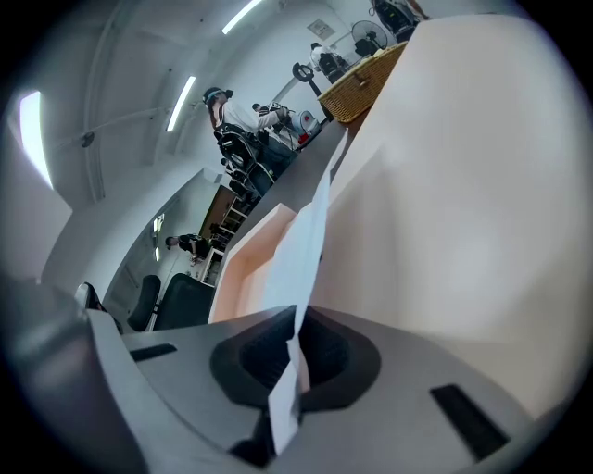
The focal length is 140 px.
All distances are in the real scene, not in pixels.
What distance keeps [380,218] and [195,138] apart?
5086 millimetres

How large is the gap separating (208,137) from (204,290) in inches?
173.32

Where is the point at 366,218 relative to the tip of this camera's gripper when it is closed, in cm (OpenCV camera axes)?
(8.1, -7.5, 4.2)

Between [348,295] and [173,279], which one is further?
[173,279]

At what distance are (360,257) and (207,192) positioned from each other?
5.59m

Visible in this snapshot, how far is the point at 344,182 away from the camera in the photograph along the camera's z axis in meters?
0.21

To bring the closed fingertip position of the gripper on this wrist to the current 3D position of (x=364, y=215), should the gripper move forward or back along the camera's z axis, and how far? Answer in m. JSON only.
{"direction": "forward", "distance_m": 0.046}

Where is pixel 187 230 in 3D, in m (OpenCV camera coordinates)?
(-5.159, -0.302, 5.402)

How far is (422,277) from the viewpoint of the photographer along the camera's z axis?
8.5cm

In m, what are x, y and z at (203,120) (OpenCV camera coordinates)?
(-2.639, -3.179, 2.690)

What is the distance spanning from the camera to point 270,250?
281mm

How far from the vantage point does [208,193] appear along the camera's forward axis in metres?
4.36

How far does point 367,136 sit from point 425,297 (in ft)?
0.86

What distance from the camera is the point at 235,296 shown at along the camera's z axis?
297 millimetres

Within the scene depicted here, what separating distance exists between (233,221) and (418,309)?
6.24 metres

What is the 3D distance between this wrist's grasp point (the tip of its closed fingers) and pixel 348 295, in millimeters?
58

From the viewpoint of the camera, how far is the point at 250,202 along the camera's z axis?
4675mm

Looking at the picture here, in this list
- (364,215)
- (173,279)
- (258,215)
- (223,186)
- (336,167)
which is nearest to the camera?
(364,215)

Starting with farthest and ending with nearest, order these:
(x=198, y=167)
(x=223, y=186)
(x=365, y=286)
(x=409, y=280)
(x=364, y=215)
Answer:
(x=223, y=186) → (x=198, y=167) → (x=364, y=215) → (x=365, y=286) → (x=409, y=280)

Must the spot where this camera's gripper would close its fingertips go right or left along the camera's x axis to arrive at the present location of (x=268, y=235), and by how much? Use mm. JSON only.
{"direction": "left", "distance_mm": 51}

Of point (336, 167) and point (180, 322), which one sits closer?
point (336, 167)

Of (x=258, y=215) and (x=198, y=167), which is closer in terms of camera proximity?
(x=258, y=215)

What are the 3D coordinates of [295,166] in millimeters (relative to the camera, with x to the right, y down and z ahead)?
(-19, -242, 445)

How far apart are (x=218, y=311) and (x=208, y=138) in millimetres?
4801

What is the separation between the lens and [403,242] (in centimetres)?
10.7

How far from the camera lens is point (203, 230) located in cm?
549.5

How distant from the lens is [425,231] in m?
0.09
